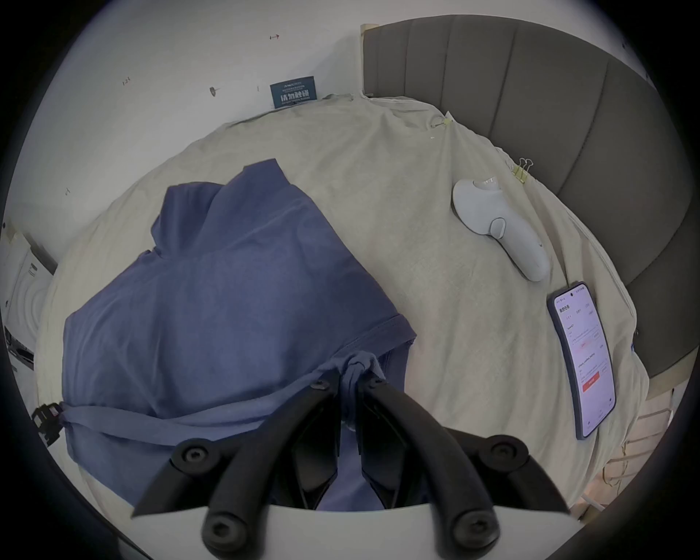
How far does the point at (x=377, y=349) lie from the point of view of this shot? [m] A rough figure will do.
Close to 0.12 metres.

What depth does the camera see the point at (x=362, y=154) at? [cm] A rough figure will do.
About 26 centimetres from the camera.

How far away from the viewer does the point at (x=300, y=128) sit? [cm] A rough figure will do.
Depth: 35 centimetres.

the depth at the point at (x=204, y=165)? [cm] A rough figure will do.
It's about 33 centimetres away.

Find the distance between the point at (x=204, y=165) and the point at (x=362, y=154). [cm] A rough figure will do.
~35 centimetres

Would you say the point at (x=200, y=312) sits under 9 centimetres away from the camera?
No.

